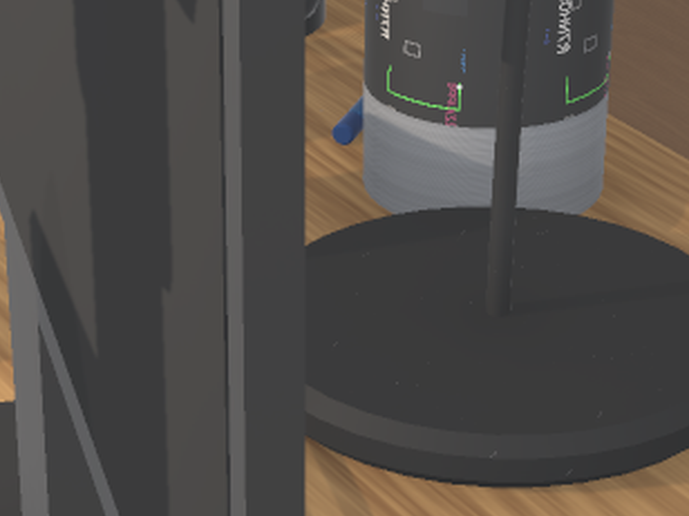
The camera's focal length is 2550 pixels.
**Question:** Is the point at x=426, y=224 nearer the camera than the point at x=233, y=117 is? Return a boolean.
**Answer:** false

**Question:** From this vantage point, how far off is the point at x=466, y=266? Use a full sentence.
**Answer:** Along the camera's viewing axis, the point at x=466, y=266 is 32.9 inches out.

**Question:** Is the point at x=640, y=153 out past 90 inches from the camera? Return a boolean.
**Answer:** false

